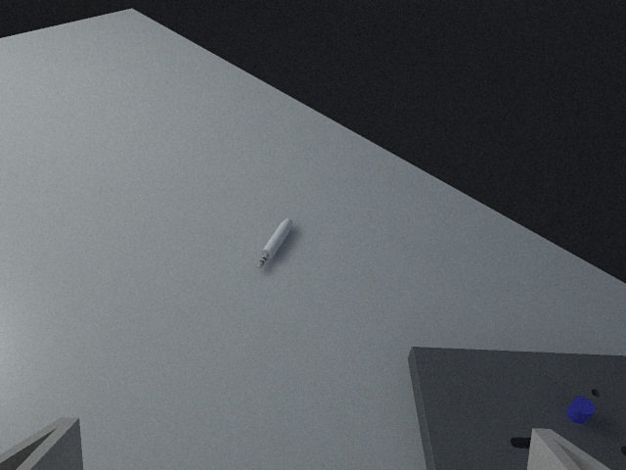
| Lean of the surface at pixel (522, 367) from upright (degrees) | 90 |
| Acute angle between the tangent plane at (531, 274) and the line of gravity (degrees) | 90 |
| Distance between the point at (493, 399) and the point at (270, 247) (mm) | 170 |
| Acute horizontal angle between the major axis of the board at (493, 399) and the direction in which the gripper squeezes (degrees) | 2 |
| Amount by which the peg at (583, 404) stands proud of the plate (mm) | 10 |
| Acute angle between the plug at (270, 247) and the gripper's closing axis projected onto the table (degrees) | 70 |
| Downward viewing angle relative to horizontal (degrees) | 42 |
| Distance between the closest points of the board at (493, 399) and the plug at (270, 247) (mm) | 112 |
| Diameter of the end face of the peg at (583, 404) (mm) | 11 |
